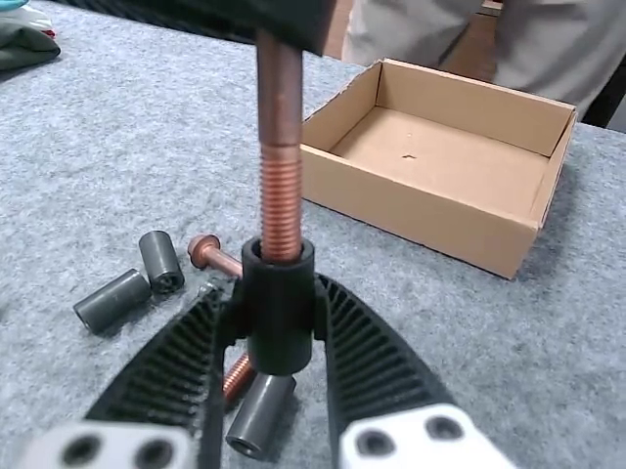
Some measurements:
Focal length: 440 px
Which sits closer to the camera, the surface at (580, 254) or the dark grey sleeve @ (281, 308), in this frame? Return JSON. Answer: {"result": "dark grey sleeve @ (281, 308)"}
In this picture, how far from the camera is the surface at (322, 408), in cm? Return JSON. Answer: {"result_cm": 20}
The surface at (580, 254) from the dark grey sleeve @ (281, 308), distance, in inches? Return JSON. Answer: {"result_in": 9}
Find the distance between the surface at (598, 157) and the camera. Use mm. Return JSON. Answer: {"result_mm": 340}
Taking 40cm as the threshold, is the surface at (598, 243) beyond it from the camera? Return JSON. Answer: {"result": false}
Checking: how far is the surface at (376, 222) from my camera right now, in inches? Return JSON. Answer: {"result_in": 11}
